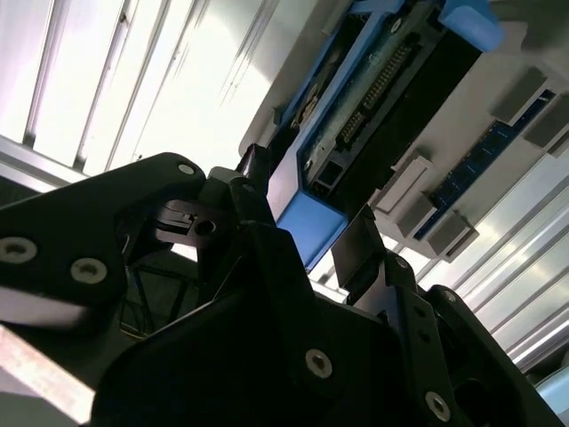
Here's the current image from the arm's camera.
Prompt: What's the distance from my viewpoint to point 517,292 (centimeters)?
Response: 35.3 cm

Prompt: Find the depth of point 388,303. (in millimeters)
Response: 97 mm

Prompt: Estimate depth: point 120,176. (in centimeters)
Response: 8.8 cm

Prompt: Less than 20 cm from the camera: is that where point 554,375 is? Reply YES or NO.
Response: NO

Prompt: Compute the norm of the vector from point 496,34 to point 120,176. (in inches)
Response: 4.1 in

